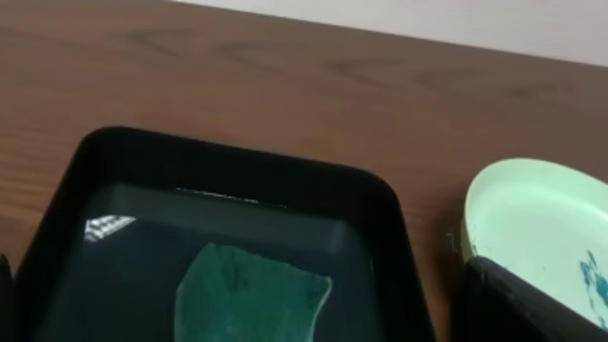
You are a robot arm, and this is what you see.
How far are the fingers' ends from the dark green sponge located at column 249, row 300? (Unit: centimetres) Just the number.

17.5

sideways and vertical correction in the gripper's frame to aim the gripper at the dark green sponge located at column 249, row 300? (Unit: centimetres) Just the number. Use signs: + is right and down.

[0.7, 12.9]

